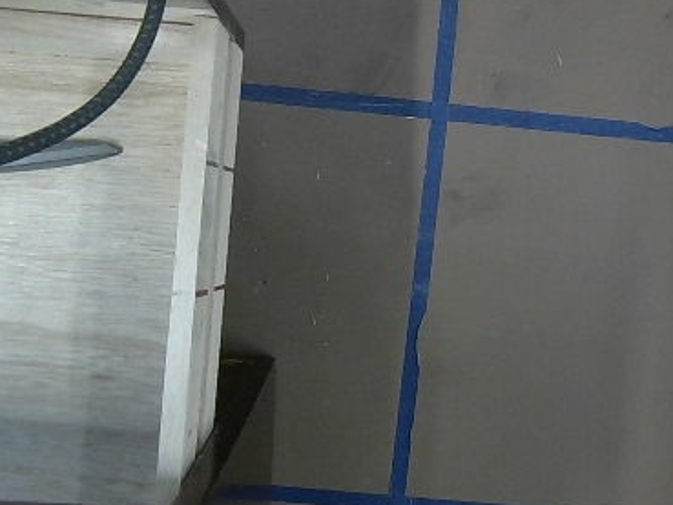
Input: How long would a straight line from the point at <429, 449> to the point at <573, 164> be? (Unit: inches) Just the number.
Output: 7.5
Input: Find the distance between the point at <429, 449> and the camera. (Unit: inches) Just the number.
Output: 20.1
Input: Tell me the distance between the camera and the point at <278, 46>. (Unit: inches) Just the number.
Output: 18.9
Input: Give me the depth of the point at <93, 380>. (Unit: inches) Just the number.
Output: 15.2
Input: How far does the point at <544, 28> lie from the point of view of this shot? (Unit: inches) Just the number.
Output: 18.4
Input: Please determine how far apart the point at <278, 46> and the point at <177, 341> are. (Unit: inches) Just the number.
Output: 8.3
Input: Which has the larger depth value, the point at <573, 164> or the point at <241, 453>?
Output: point at <573, 164>
